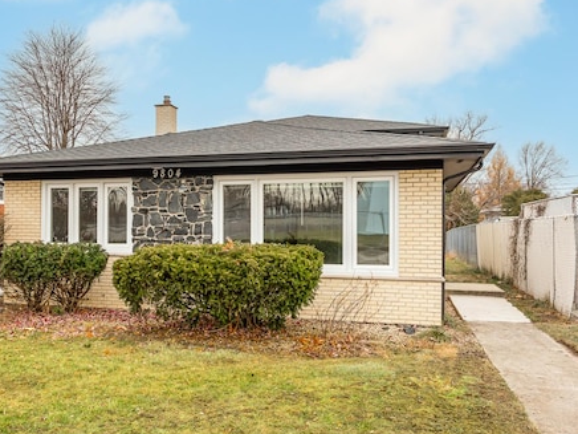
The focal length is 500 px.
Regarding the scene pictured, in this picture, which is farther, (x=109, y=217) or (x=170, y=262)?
(x=109, y=217)

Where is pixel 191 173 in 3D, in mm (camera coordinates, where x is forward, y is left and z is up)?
(8474, 1697, 759)

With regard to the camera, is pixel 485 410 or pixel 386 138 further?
pixel 386 138

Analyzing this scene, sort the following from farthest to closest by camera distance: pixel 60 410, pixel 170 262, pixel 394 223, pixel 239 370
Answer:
pixel 394 223 → pixel 170 262 → pixel 239 370 → pixel 60 410

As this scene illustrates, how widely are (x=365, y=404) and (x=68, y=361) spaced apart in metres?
3.33

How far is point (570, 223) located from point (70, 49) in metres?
28.0

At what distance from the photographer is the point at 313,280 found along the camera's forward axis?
6.75 meters

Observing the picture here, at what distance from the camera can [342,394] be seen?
4495 millimetres

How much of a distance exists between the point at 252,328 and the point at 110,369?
2.27 metres

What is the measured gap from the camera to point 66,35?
28338 millimetres

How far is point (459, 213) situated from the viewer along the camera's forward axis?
3464 centimetres

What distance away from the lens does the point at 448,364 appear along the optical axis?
575 centimetres

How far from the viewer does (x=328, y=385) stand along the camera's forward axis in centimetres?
475

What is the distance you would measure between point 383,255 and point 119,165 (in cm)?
466

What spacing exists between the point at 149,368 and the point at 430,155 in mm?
4745

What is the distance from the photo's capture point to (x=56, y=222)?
9014mm

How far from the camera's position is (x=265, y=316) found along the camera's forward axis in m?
6.62

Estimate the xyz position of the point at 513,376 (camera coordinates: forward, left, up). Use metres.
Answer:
(5.46, -2.36, -1.68)

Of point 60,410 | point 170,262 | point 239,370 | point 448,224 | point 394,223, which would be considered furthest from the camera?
point 448,224

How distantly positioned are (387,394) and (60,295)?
610cm

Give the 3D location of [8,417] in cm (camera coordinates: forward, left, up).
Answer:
(373, 223, -159)

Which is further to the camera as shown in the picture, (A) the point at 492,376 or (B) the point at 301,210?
(B) the point at 301,210

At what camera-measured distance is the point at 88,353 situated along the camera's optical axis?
577 cm
